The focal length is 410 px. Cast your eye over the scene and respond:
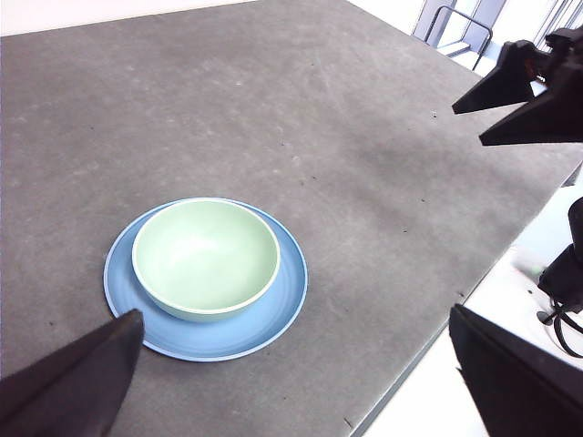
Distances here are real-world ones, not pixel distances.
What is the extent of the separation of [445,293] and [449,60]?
72.3 centimetres

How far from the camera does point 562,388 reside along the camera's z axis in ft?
0.254

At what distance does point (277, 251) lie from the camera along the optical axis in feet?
1.419

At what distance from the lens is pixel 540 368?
0.277ft

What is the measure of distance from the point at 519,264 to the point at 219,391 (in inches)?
16.70

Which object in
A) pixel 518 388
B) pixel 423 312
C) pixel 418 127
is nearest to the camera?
pixel 518 388

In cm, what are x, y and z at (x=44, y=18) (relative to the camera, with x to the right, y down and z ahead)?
(-43.3, -34.2, 70.3)

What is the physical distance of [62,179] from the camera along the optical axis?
49.3cm

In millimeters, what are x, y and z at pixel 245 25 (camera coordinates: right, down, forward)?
(-115, -421, 899)

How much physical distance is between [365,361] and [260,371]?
0.107 m

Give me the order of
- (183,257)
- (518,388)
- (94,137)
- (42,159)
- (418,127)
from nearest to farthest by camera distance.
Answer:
(518,388)
(183,257)
(42,159)
(94,137)
(418,127)

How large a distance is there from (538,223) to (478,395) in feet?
2.024

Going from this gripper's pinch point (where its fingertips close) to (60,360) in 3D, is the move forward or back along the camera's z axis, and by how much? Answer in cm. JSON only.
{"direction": "back", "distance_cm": 3.2}

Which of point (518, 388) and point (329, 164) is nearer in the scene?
point (518, 388)

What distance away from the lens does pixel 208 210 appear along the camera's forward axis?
45.1cm

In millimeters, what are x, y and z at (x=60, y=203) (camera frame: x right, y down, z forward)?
(-268, -18, 469)

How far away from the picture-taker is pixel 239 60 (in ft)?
2.582

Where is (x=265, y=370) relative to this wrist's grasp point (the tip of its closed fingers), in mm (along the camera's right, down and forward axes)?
(-32, 113, 265)

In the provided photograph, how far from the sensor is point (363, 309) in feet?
1.502

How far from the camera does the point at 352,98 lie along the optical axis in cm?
77.8

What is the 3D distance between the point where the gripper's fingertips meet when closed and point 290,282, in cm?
32.8

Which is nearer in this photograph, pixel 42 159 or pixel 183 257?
pixel 183 257

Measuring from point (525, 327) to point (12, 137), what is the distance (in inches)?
26.23

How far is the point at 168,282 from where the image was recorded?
416mm

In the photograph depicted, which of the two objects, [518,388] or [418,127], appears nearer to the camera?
[518,388]

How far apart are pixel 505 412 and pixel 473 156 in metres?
0.702

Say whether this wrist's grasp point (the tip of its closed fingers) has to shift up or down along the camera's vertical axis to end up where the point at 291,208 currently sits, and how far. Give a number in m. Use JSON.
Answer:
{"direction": "up", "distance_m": 0.044}
